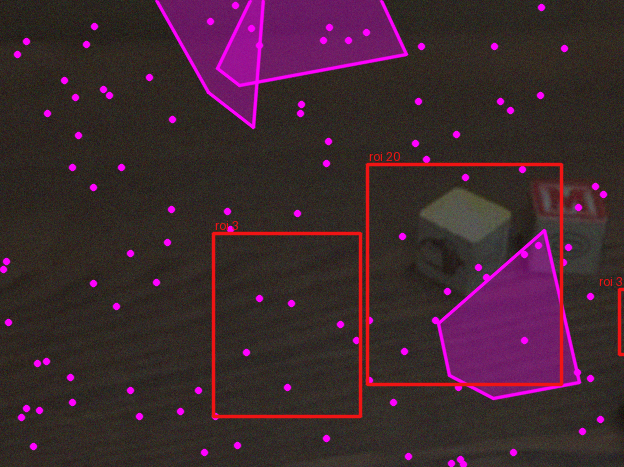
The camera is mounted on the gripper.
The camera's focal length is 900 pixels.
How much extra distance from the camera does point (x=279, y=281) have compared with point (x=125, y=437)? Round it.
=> 7 centimeters
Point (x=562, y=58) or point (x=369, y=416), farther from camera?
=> point (x=562, y=58)
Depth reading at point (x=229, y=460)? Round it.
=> 31 centimeters
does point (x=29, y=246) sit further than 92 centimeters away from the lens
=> no
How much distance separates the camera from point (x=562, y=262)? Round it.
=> 40 centimeters
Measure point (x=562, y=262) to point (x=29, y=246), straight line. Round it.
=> 24 centimeters
